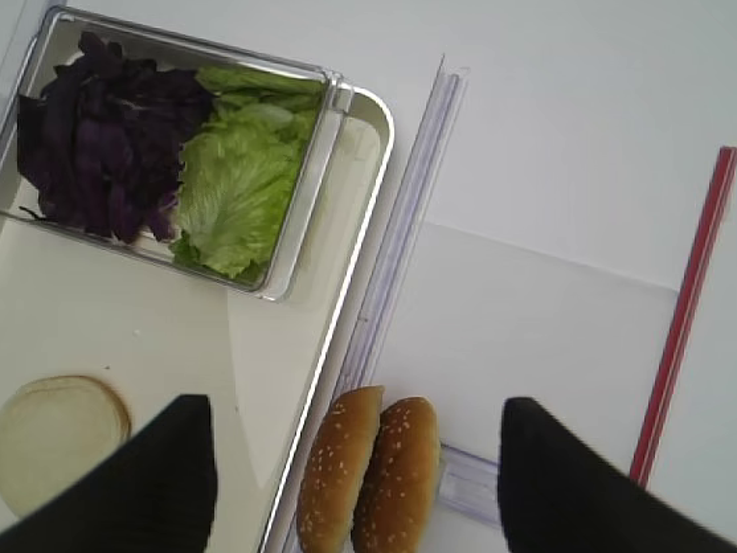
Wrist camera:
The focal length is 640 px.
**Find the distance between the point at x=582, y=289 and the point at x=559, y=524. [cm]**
About 30.6 cm, straight-line.

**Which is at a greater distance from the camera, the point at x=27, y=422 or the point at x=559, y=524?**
That's the point at x=27, y=422.

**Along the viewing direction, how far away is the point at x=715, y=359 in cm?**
I'd estimate 36.4 cm.

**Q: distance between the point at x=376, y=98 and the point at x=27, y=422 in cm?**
About 29.3 cm, straight-line.

